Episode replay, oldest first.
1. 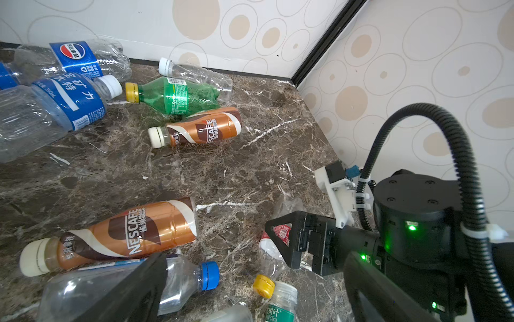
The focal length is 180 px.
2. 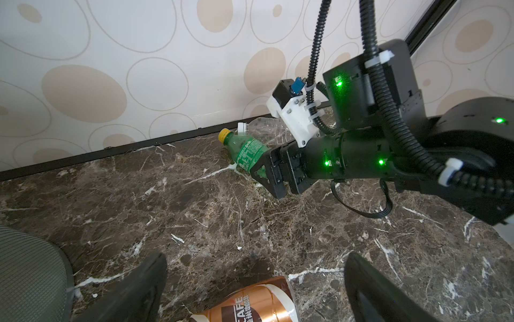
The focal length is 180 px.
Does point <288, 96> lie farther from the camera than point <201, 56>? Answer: nope
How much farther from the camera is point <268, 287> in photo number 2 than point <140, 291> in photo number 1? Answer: 16.2 cm
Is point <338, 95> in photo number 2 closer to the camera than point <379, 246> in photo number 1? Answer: yep
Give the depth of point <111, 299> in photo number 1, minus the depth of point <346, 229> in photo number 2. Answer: -28.5 cm
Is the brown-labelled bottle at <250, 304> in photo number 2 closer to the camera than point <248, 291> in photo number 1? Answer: yep
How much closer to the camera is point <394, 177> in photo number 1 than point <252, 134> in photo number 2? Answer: 24.5 cm
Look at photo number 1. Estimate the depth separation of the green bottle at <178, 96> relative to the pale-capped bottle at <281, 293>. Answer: 5.1 cm
